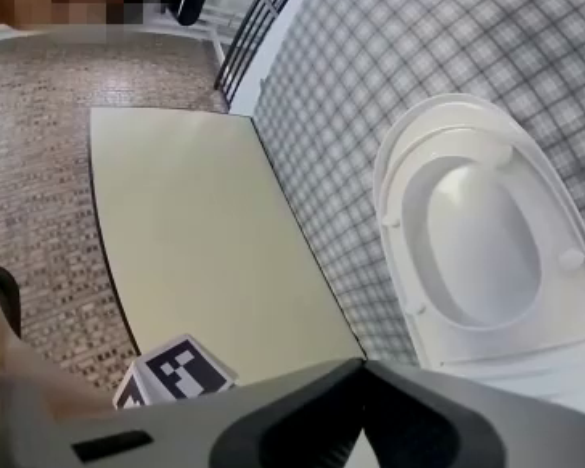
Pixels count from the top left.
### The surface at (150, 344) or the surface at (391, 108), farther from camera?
The surface at (150, 344).

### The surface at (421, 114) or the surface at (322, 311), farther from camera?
The surface at (322, 311).

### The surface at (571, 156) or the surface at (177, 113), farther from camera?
The surface at (177, 113).

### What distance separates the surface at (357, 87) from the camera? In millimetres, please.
~689 millimeters.

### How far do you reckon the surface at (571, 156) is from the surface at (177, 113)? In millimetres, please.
~1442 millimeters.

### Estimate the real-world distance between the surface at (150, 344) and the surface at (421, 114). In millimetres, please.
~967 millimeters.

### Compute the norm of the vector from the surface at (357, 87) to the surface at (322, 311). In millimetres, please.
~923 millimeters.

